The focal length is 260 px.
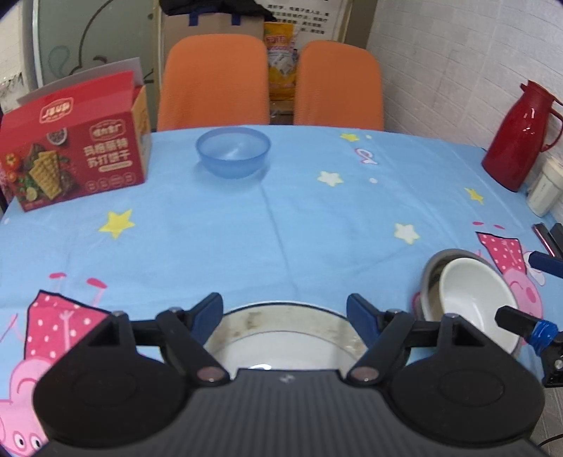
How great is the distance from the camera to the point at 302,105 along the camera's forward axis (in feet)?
2.781

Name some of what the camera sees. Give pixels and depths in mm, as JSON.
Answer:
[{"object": "table", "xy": [282, 229], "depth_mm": 296}, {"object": "blue bowl", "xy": [233, 152], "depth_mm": 384}, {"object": "white bowl", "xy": [475, 302], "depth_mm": 232}, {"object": "steel bowl", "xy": [428, 278], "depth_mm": 220}, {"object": "red cracker box", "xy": [76, 158], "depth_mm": 242}]

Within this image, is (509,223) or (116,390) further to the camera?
(509,223)

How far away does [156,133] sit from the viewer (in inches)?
16.34

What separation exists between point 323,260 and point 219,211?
133mm

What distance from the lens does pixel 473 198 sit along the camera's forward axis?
42.2 centimetres

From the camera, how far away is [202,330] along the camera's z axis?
107 mm

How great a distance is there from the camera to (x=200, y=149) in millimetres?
327

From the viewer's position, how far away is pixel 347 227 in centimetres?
31.2

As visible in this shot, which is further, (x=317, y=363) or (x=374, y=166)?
(x=374, y=166)

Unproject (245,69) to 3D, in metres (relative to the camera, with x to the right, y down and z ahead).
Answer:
(-0.144, -0.532, 0.714)

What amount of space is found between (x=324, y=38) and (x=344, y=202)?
1.247 metres

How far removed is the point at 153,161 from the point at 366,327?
1.244ft

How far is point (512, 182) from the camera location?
0.485 m

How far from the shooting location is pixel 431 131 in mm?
862

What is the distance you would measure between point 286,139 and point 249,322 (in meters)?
0.349

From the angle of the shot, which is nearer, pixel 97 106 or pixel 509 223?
pixel 97 106

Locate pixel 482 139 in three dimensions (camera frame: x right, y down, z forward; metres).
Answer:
(0.624, -0.309, 0.638)
